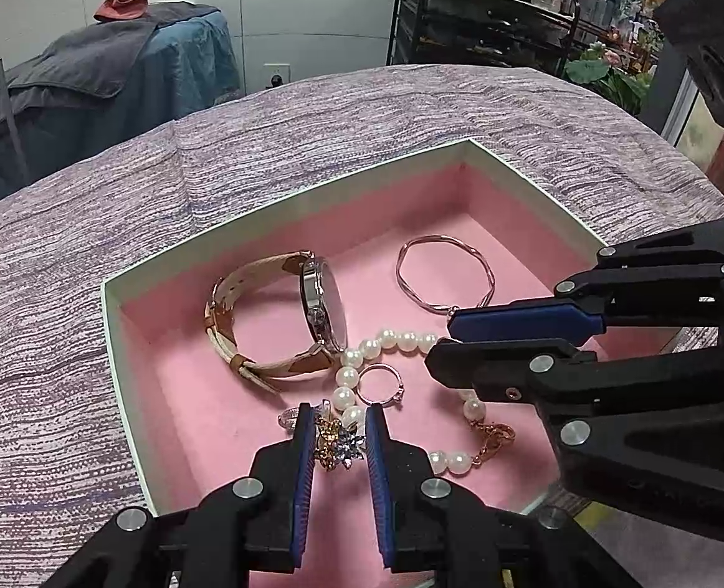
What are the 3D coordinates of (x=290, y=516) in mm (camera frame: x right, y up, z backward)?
(-15, -47, -70)

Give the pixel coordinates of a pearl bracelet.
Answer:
[389, 342]

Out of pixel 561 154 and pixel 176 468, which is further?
pixel 561 154

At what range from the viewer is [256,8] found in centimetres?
95.1

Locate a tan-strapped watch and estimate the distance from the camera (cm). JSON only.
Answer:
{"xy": [276, 319], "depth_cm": 17.8}

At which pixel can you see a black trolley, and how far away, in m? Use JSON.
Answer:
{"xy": [482, 18], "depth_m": 0.619}

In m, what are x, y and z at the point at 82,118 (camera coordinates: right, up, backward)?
(-0.513, 0.342, -0.520)

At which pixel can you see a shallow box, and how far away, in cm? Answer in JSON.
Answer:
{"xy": [290, 200], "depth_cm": 16.2}

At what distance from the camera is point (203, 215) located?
8.74 inches

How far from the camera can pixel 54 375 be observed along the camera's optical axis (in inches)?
5.92

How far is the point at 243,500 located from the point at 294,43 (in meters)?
1.341

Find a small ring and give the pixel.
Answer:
[379, 384]

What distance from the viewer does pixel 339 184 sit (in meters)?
0.170

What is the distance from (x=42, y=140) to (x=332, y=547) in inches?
31.57

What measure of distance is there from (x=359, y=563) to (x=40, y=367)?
0.189 m

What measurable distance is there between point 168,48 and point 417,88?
556mm

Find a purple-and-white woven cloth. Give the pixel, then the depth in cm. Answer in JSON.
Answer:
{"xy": [27, 300], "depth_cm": 17.4}

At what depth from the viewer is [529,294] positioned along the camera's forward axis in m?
0.190

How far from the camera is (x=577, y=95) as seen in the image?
1.285 feet

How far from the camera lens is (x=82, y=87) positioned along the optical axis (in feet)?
1.570

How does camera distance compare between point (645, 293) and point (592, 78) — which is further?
point (592, 78)

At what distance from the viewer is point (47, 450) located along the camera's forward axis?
125 mm

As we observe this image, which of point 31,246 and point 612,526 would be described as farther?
point 31,246
